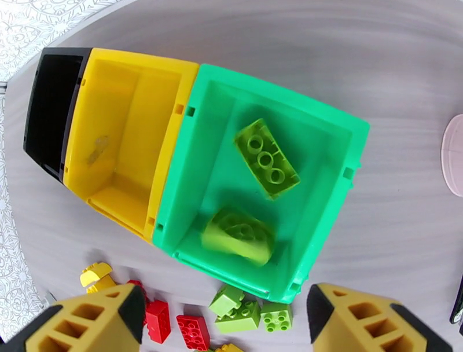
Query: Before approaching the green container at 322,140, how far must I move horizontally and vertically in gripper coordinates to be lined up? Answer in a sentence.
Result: It's 0.08 m right and 0.02 m up in the gripper's frame.
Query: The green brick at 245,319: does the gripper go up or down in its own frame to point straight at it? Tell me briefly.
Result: Go down.
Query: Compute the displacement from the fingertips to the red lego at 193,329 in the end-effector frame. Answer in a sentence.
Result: 0.05 m left, 0.21 m down and 0.09 m forward to get there.
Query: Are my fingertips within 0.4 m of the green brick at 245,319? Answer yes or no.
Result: yes
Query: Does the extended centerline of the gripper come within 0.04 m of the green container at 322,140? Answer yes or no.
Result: no
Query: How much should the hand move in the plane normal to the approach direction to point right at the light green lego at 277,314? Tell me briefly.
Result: The gripper should go 0.05 m right and 0.15 m down.
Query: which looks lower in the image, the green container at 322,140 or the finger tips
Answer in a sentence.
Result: In the image, the finger tips appear lower than the green container at 322,140.
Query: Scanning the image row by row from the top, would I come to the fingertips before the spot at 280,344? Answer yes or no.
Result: Yes.
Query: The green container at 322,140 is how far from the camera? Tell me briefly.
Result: Around 0.21 m.
